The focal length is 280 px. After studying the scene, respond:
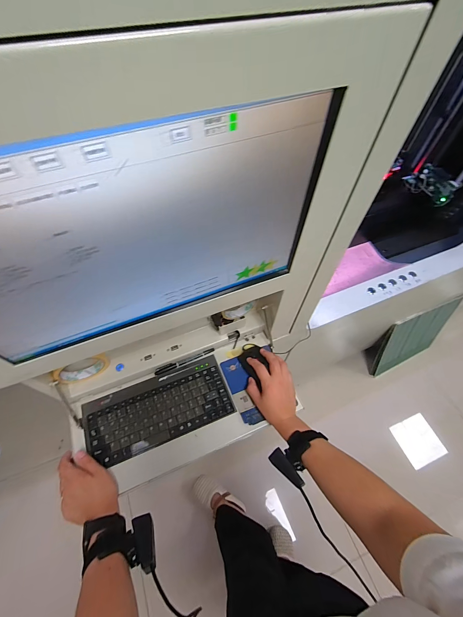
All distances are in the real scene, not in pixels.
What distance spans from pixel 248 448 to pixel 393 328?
100.0 centimetres

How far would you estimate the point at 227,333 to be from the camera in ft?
2.129

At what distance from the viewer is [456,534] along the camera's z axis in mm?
1415

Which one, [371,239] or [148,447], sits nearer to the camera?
[148,447]

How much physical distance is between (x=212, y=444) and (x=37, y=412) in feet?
5.473

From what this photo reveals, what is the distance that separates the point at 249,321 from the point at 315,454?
31.3cm

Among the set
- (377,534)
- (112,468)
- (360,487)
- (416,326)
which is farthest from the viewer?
(416,326)

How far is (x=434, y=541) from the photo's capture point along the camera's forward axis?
28.1 cm

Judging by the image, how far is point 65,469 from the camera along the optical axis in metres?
0.492

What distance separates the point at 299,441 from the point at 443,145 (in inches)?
40.69

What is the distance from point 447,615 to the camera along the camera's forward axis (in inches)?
9.20

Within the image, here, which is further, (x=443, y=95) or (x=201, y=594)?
(x=201, y=594)

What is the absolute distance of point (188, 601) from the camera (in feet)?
3.367

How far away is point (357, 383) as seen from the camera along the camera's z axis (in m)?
1.573

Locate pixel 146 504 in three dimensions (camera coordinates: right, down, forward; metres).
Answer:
(-0.340, 0.794, 1.115)

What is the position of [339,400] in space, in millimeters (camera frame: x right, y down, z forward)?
(637, 541, 1607)

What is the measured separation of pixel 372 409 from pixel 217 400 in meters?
1.309

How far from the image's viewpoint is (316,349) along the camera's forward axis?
166.0 cm

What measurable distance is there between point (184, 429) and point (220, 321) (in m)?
0.234

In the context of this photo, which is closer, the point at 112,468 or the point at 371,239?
the point at 112,468

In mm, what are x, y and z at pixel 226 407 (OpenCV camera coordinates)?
(-11, 209, 581)

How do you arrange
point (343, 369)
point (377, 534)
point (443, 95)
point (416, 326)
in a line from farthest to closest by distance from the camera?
point (343, 369) → point (416, 326) → point (443, 95) → point (377, 534)

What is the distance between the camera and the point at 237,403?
1.921ft
